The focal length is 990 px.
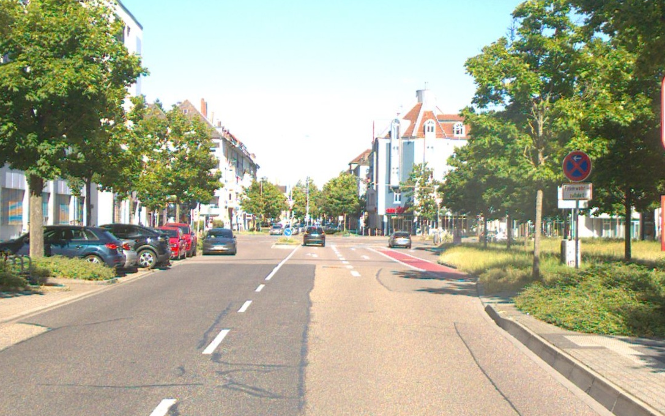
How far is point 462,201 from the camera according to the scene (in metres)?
74.8

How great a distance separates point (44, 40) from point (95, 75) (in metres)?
1.50

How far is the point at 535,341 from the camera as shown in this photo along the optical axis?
13.7 metres

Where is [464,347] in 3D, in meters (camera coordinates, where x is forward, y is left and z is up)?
(13.11, -1.76, -1.77)

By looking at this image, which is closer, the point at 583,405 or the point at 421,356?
the point at 583,405

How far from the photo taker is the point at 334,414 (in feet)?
26.3

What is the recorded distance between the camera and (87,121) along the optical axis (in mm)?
26417

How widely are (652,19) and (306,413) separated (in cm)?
1172

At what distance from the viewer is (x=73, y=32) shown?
81.5ft

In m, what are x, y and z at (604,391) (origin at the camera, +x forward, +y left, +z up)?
(9.53, -2.65, -1.70)

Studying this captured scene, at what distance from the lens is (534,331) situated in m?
13.9

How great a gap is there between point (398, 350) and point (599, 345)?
2490mm

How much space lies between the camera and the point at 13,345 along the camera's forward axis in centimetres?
1273

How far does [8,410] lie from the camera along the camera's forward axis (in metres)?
8.16

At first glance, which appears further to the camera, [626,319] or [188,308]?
[188,308]

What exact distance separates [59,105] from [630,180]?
66.5ft

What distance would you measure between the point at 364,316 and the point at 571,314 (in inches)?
146

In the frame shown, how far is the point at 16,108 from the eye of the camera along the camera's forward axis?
90.9ft

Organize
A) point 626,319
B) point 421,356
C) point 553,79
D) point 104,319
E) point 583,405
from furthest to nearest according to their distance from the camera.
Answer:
point 553,79 > point 104,319 > point 626,319 > point 421,356 > point 583,405

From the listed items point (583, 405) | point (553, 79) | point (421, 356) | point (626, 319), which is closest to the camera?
point (583, 405)

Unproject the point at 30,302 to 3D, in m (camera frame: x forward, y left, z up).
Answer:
(19.18, 5.81, -1.74)

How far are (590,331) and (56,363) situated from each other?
7.25 m

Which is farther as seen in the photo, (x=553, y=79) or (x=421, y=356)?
(x=553, y=79)
